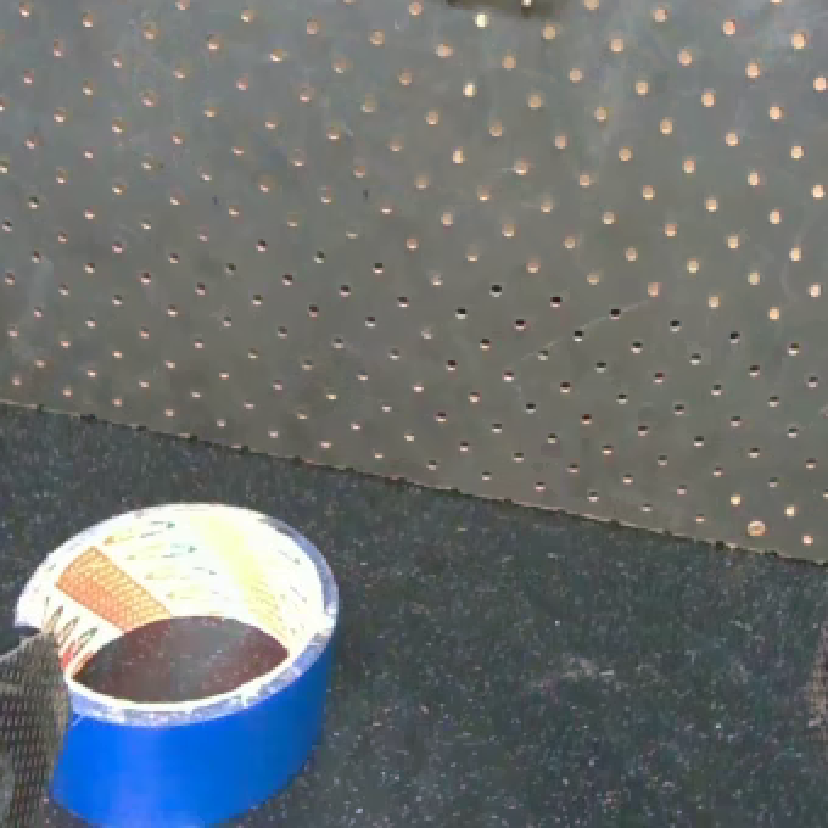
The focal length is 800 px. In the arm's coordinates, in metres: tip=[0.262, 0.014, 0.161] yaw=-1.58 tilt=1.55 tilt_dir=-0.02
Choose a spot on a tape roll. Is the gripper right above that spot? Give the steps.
Tape roll: at (181, 634)
Going straight down, the gripper lands: below the image
Error right in the image ~ -0.071 m
Error up in the image ~ 0.135 m
Image right, in the arm's axes = (cos(yaw), sin(yaw)) = (cos(-1.58), sin(-1.58)) = (-0.009, -1.000)
Image up, in the arm's axes = (-sin(yaw), cos(yaw)) = (1.000, -0.009)
Move = error right * image right + error up * image up = -0.071 * (-0.009, -1.000) + 0.135 * (1.000, -0.009) = (0.136, 0.070) m
Goal = tip + move = (0.262, 0.014) + (0.136, 0.070) = (0.398, 0.084) m
Distance to move = sqrt(0.136**2 + 0.070**2) = 0.153 m
Lined up (within 0.02 m)? 0.153 >= 0.02, so no
